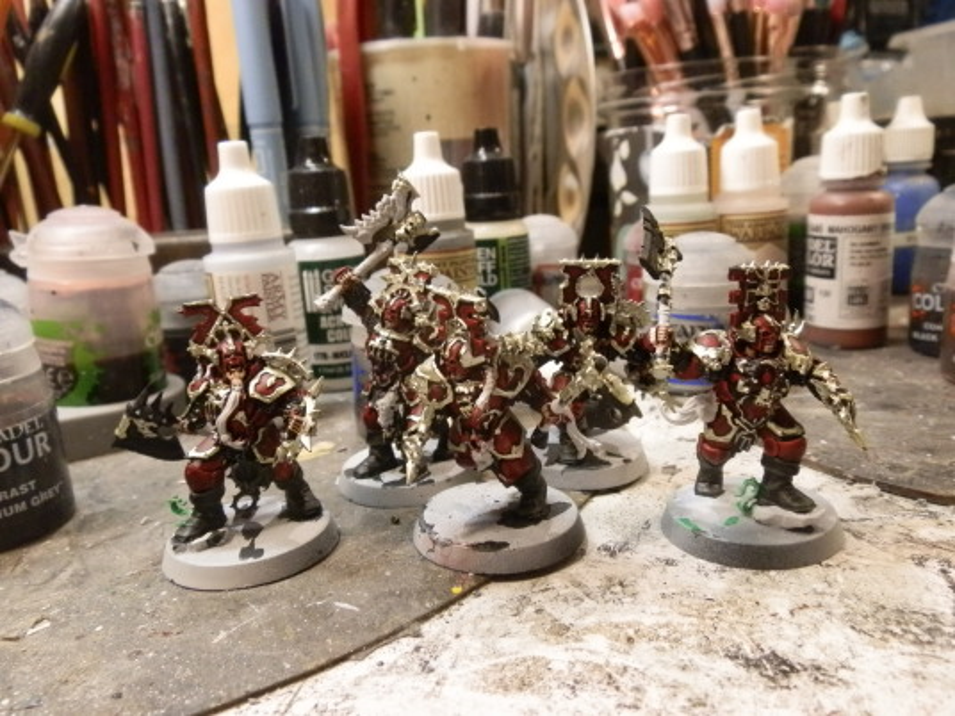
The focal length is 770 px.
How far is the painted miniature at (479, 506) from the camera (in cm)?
13.9
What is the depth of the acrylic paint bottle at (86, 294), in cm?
22.0
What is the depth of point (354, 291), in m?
0.15
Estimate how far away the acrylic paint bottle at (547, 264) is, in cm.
31.6
